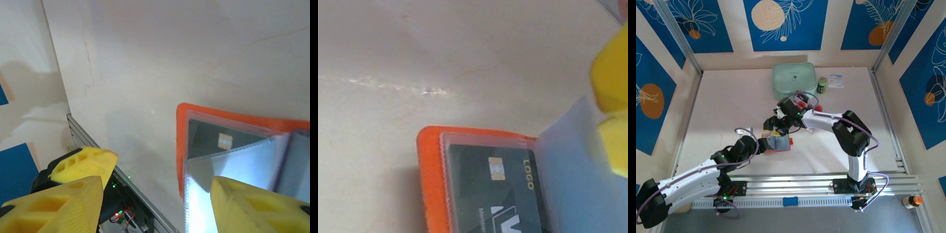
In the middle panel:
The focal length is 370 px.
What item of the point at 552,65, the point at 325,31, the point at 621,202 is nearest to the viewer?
the point at 621,202

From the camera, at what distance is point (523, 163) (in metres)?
0.17

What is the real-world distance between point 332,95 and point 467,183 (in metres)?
0.08

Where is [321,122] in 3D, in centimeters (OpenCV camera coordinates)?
(-6.9, 0.3, 16.2)

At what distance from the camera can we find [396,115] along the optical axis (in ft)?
0.59

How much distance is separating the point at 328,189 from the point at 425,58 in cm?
8.6

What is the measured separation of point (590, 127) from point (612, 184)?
0.94 inches

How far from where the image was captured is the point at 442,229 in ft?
0.46

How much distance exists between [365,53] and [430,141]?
0.06m

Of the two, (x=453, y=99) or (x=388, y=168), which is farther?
(x=453, y=99)

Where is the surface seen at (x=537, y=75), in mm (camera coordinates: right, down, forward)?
(39, -25, 227)

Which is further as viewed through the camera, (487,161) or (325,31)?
(325,31)

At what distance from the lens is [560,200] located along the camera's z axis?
16.1 centimetres

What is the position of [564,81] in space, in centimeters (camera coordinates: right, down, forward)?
(5.7, -2.2, 23.5)

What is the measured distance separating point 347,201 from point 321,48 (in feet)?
0.25

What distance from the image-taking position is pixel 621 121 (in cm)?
14.5

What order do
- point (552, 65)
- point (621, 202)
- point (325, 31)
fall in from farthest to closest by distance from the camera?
point (552, 65) > point (325, 31) > point (621, 202)

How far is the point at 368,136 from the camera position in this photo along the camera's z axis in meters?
0.17

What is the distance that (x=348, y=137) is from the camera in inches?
6.47

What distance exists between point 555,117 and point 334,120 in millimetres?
126

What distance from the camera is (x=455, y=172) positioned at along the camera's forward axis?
0.15m

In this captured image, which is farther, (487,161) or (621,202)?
(487,161)

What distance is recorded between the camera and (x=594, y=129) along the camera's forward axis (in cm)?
14.7
